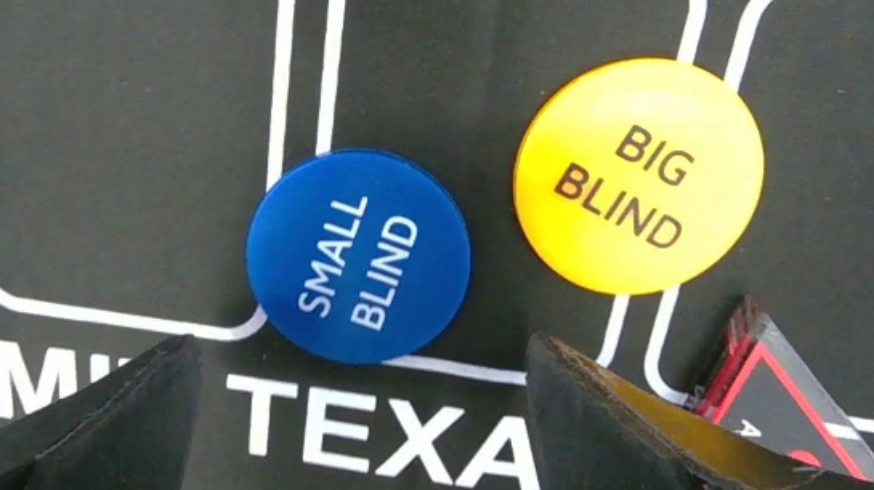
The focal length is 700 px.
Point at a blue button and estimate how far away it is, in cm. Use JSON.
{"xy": [356, 242], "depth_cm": 14.8}
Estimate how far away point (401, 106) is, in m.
0.142
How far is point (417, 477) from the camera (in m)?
0.174
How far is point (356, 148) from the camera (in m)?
0.146
